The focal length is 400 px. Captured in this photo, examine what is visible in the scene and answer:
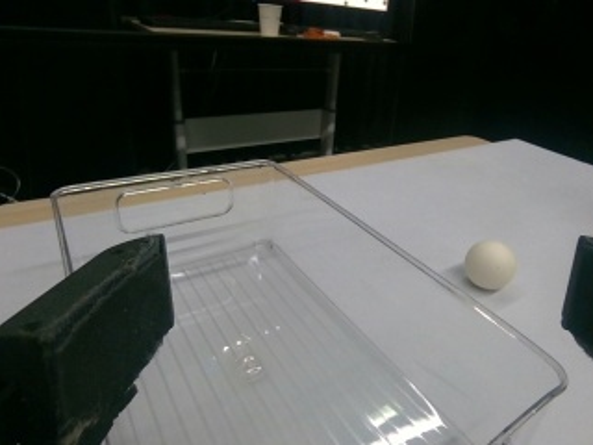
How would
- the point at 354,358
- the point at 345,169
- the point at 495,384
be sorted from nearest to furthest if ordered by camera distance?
the point at 495,384, the point at 354,358, the point at 345,169

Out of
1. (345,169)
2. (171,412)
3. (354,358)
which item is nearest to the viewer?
(171,412)

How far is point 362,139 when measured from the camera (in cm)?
232.1

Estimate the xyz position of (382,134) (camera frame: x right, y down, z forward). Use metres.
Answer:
(0.503, -0.511, 2.297)

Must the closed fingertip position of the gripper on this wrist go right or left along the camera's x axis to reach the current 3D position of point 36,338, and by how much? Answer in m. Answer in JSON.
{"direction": "left", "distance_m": 0.054}

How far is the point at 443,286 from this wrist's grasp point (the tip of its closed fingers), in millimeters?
107

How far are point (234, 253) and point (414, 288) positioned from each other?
174 mm

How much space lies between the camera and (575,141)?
73.1 cm

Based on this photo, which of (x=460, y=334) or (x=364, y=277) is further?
(x=364, y=277)

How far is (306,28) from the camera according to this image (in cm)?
159.4

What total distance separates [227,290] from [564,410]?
0.233m

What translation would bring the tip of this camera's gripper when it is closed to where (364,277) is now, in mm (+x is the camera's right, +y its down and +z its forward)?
(24, 29, 149)

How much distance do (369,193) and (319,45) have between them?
3.766 feet

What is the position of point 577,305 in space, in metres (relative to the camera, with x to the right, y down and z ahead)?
(0.051, 0.015, 0.068)

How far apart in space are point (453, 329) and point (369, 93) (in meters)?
2.163

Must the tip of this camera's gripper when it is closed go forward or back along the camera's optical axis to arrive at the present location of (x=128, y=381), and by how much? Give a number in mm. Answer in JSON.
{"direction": "back", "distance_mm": 39}

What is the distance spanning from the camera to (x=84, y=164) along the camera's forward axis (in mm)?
1466

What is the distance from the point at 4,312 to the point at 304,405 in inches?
8.17

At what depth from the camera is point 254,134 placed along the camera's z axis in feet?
6.381

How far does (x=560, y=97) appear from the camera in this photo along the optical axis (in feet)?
2.492

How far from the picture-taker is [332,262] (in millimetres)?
289

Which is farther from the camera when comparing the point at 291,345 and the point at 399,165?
the point at 399,165

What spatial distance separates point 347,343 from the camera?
0.864 feet

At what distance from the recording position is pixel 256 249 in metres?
0.354

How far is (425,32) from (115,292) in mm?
1469

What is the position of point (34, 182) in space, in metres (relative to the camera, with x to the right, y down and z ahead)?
(-0.951, -0.145, 1.537)

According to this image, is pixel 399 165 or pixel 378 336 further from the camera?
pixel 399 165
